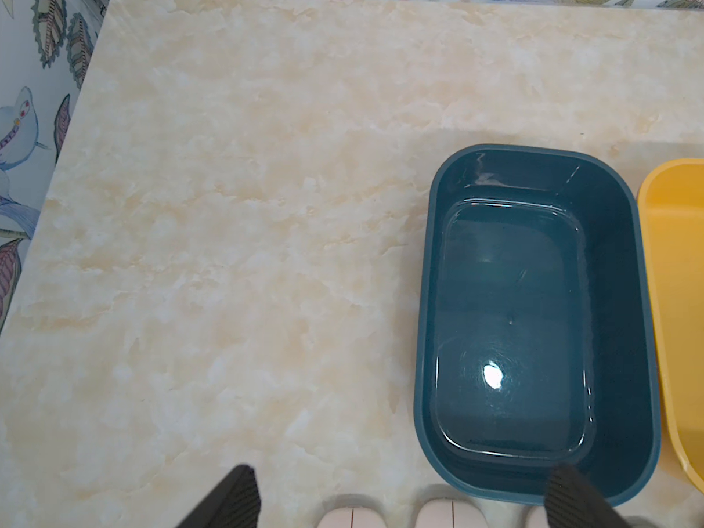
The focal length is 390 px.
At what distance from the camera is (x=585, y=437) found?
285 mm

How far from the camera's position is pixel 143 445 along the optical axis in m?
0.334

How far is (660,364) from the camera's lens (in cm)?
24.1

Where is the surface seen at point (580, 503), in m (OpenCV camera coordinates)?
(0.047, 0.046, 0.074)

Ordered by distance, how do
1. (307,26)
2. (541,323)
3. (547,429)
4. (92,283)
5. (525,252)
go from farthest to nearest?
(307,26) → (92,283) → (525,252) → (541,323) → (547,429)

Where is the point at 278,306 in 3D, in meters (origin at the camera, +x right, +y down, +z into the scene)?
(-0.062, 0.035, 0.356)

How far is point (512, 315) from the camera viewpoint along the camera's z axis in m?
0.324

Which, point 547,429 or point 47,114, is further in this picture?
point 47,114

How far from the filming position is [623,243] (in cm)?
28.4

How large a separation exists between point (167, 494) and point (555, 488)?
32.1 centimetres

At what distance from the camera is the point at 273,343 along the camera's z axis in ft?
1.137

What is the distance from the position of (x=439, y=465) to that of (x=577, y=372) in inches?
5.89

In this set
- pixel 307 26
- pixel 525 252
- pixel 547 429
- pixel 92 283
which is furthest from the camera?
pixel 307 26

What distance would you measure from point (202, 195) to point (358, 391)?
230 mm

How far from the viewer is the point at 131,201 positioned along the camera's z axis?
1.331 ft

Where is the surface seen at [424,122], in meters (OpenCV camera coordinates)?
(0.078, -0.138, 0.401)

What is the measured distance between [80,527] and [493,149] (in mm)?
417

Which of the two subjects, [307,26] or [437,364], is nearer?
[437,364]

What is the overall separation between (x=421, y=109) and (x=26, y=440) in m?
0.436

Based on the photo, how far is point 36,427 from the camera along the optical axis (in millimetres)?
348

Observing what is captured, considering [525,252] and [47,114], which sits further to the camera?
[47,114]

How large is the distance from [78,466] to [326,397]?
0.641ft

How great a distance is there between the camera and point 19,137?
1.459 ft
